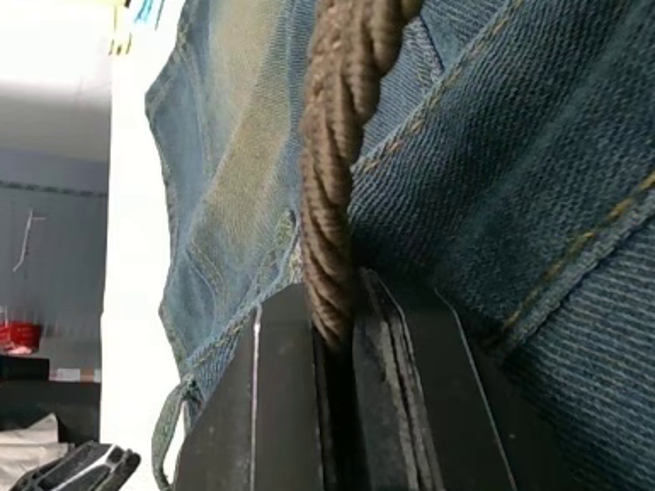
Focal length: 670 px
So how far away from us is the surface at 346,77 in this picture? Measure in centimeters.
Approx. 7.2 cm
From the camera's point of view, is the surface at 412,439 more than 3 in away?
No
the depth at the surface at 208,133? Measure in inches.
Approx. 12.1 in
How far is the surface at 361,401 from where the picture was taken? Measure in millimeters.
Approx. 67 mm
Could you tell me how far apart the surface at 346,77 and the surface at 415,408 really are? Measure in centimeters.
Approx. 3.5 cm
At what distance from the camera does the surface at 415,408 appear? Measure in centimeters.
Approx. 6.4 cm
